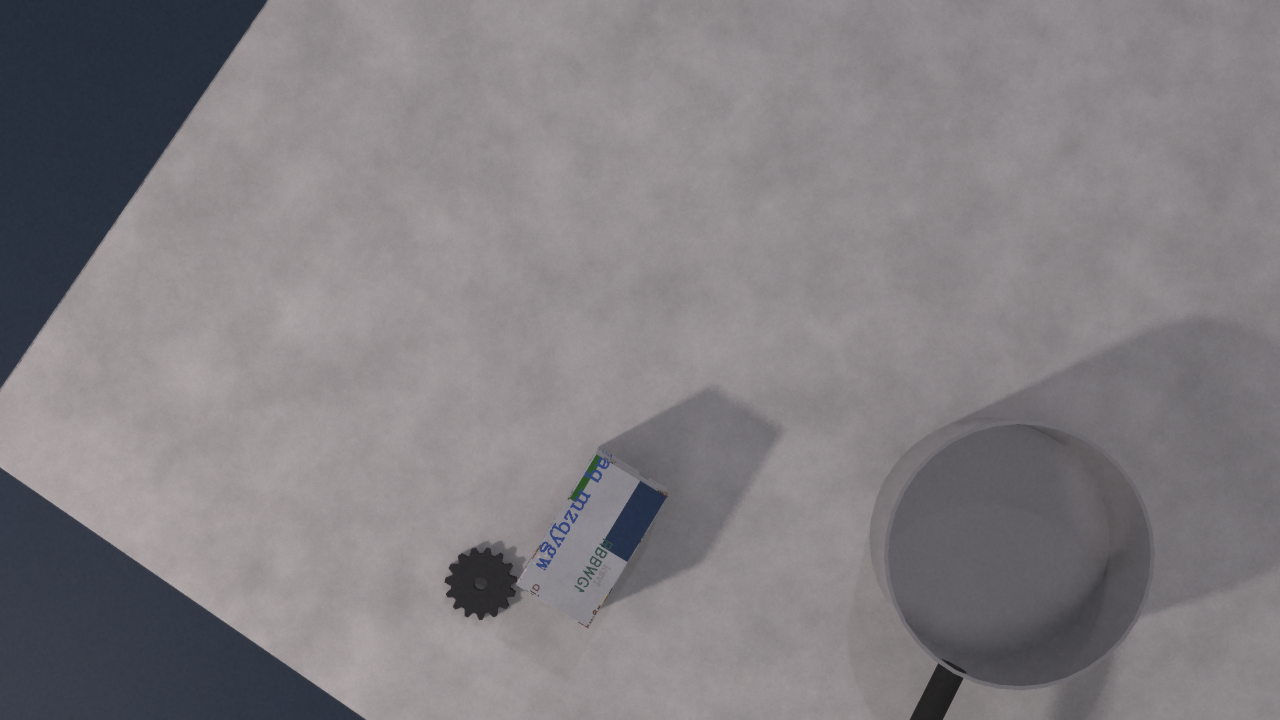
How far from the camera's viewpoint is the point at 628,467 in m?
1.493

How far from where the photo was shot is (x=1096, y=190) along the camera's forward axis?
1519 mm

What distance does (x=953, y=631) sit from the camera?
4.985 feet

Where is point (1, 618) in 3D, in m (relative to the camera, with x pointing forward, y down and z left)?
(2.159, 0.293, 0.723)

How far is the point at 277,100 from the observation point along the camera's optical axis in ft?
4.978

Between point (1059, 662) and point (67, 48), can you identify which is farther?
point (67, 48)

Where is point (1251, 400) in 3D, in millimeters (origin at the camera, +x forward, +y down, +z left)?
(1521, 32, -488)

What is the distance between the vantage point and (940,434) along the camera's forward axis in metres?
1.475

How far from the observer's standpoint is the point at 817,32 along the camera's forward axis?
1.517 meters

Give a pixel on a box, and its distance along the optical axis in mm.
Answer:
[593, 537], 1443 mm

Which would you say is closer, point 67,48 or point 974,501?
point 974,501

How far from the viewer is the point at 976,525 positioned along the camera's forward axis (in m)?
1.518

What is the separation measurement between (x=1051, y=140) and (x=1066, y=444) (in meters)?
0.242

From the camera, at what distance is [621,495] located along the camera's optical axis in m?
1.443

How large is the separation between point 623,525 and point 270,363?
317 millimetres

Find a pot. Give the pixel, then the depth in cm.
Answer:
(1010, 554), 151.9 cm

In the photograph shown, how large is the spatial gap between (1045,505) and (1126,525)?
0.074 meters

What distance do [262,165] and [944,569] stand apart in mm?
632
